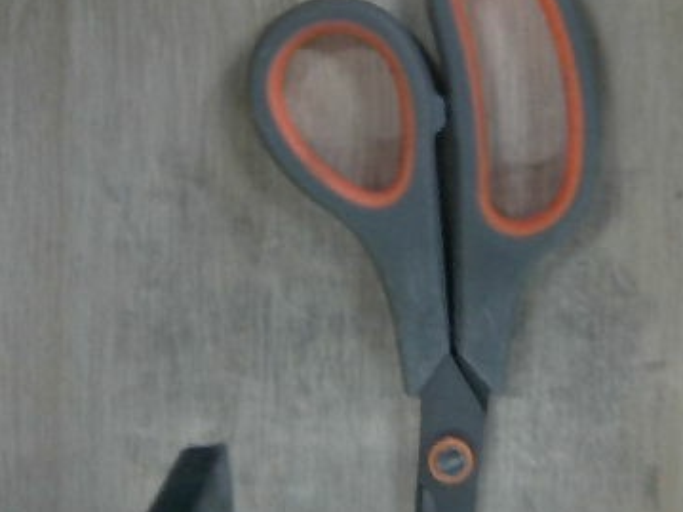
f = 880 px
Q: Measure the sideways offset of the scissors from the jaws. Report lengths in inches.
A: 0.3 inches left
Q: How far in front of the end effector tip, along its axis, is the scissors, in inches?
A: approximately 1.9 inches
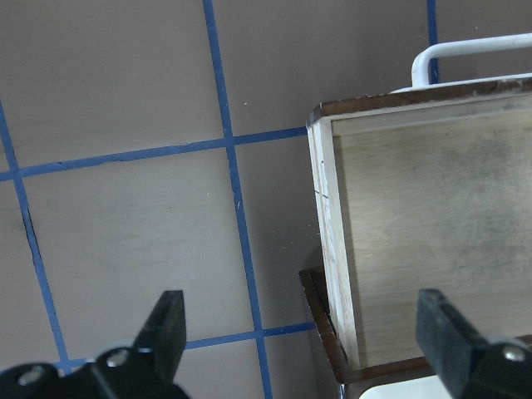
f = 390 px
Q: Measure the sideways offset of the white handle from the jaws. Report lengths in inches.
A: 6.5 inches right
Q: How far in front of the end effector tip, along its axis, is the white handle, in inches?
A: approximately 6.5 inches
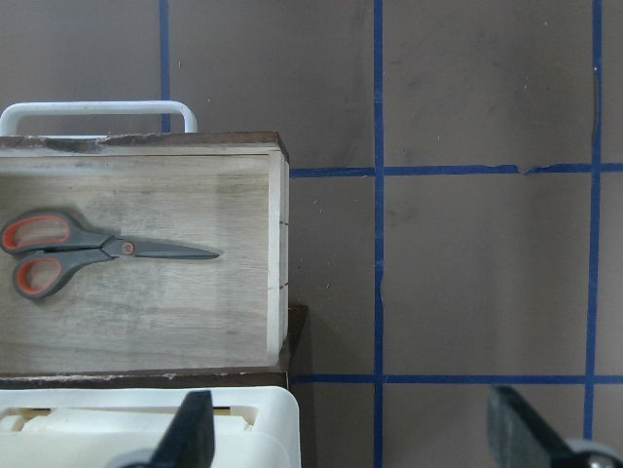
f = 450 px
Q: Measure the sideways offset of the scissors from the jaws. Report lengths in inches.
A: 9.5 inches left
Q: How far in front of the end effector tip, along its axis, is the scissors, in inches?
A: approximately 9.6 inches
